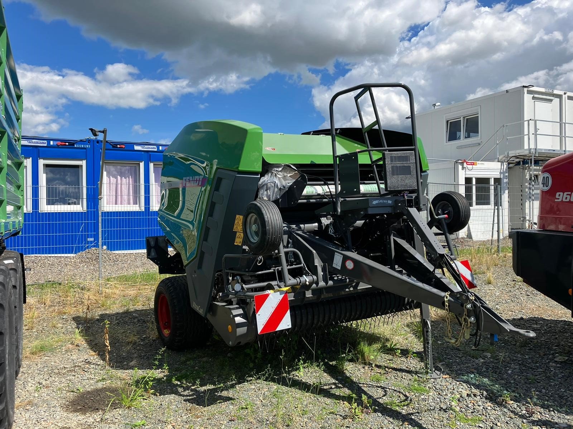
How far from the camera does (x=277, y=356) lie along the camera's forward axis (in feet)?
15.0

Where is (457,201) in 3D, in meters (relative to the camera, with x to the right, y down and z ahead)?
(1.62, -0.13, 4.29)

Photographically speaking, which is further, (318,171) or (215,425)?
(318,171)

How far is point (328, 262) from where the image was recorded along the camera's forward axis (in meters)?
3.79

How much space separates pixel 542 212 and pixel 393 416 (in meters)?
2.58

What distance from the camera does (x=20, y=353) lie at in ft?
13.9

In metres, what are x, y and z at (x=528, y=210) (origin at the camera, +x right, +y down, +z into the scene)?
(8.16, -0.13, 15.37)

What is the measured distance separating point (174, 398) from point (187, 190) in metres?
1.98

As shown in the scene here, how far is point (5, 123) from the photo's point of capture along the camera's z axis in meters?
3.49

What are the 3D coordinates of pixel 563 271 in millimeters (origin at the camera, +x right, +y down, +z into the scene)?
(2503, 519, 4109)

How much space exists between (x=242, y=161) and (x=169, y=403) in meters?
2.03

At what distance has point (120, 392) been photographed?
12.4ft

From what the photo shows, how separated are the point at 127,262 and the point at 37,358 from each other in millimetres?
5970

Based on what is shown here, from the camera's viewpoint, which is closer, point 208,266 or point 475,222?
point 208,266

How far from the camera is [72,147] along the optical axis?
11039 millimetres

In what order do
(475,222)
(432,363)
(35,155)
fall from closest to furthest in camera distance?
(432,363), (35,155), (475,222)

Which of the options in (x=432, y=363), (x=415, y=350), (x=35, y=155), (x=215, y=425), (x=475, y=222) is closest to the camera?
(x=215, y=425)

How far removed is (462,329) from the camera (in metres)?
3.30

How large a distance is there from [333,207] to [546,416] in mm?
2252

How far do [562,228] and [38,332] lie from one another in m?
6.02

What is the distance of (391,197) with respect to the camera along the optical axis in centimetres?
371

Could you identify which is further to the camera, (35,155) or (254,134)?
(35,155)

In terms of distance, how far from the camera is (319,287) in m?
3.83
